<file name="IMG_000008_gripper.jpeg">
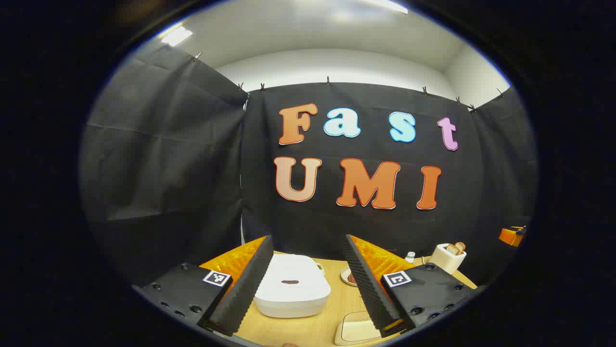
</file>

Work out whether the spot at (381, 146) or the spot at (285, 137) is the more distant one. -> spot at (285, 137)
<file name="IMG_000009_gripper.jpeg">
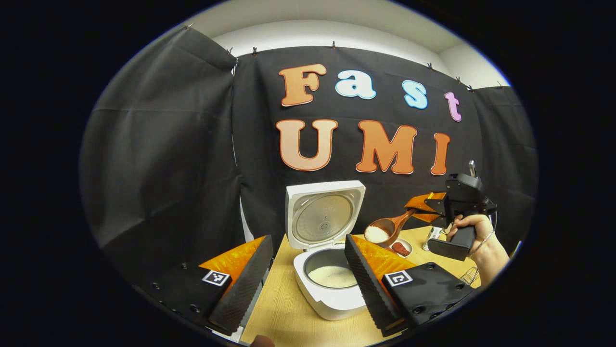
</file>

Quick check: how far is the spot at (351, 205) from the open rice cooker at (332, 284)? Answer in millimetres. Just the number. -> 308
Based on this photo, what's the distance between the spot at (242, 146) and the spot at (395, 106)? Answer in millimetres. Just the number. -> 945
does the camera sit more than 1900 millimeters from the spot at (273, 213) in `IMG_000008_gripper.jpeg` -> Nope.
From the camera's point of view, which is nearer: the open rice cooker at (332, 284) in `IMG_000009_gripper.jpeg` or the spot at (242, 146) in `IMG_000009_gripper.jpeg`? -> open rice cooker at (332, 284) in `IMG_000009_gripper.jpeg`
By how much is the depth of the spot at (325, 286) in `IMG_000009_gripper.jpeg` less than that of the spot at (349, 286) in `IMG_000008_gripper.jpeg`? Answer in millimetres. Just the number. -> 218
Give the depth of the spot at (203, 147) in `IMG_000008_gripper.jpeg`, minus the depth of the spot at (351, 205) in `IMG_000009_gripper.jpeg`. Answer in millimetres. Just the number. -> 319
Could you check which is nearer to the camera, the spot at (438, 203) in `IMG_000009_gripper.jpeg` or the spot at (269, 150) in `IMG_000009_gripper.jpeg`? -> spot at (438, 203) in `IMG_000009_gripper.jpeg`
